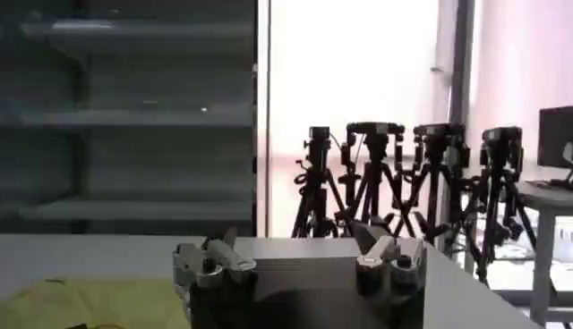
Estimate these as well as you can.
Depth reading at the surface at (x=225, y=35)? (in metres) 1.13
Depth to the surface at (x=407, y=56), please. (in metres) 1.64
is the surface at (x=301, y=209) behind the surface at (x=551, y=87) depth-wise no
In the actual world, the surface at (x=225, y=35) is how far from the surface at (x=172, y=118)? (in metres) 0.38
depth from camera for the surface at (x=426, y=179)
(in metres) 1.39
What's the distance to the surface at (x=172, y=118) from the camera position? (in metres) 1.11
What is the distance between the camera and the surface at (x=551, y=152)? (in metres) 1.57
